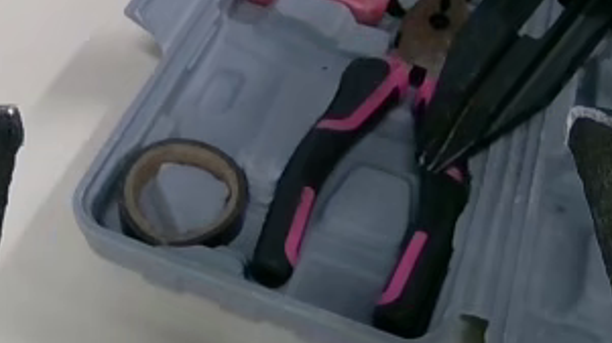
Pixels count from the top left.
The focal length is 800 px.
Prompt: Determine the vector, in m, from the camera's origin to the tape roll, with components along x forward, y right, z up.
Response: 0.273, -0.008, -0.028

